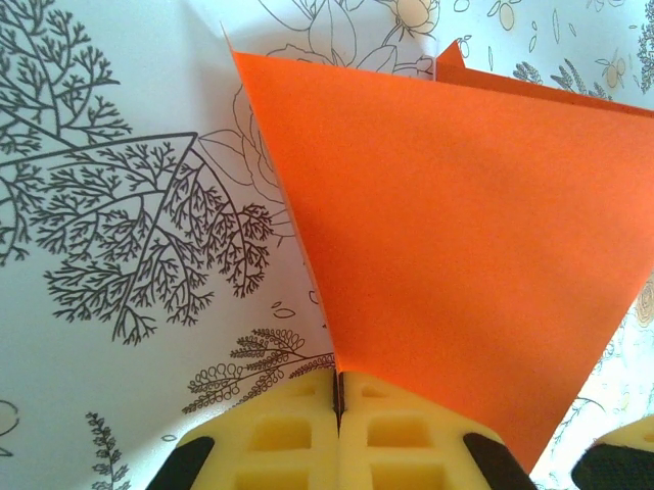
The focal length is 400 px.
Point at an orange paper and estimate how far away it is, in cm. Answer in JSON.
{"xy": [473, 219], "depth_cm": 8.7}
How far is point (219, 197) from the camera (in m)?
0.094
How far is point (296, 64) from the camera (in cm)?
8.3
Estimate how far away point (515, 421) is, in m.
0.106
